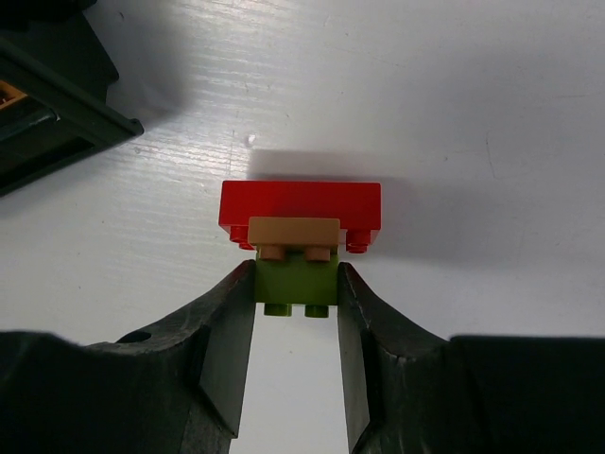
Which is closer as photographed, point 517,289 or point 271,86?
point 271,86

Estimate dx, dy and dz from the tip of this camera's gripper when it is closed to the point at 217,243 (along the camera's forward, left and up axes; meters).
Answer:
(0.040, 0.042, 0.009)

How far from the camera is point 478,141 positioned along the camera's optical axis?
0.518 feet

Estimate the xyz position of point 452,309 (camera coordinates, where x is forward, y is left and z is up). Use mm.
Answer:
(195, -75, -45)

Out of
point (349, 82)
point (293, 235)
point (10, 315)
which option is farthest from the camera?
point (10, 315)

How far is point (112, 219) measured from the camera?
0.619ft

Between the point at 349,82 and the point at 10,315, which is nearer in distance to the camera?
the point at 349,82

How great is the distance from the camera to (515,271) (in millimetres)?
183

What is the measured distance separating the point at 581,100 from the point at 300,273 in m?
0.133

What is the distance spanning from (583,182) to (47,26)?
0.216 m

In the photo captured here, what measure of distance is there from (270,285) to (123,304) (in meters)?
0.122

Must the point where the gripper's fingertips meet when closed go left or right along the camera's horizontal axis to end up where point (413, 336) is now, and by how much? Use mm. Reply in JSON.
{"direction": "right", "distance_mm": 27}

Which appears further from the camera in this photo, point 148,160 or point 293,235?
point 148,160

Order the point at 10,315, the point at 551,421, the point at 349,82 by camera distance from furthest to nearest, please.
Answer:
the point at 10,315 > the point at 349,82 > the point at 551,421

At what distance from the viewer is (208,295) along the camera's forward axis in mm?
107

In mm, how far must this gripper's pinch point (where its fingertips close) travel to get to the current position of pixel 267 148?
57

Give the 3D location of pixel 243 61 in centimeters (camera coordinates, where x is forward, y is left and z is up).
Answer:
(15.2, 2.7, 6.7)

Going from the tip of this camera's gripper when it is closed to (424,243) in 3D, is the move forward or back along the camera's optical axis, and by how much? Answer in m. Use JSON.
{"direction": "forward", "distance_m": 0.031}

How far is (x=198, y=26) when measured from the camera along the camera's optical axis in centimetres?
14.8

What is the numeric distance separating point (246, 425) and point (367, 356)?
8.65 inches

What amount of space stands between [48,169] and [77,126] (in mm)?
34

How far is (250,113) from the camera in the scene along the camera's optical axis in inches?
6.33

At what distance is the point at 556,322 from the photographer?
0.193 metres

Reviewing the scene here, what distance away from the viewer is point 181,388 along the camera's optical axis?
6.4 cm

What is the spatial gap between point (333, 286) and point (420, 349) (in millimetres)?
68

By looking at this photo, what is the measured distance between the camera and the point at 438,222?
17.5 cm

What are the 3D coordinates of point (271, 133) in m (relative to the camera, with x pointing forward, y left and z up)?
(0.164, 0.017, 0.040)
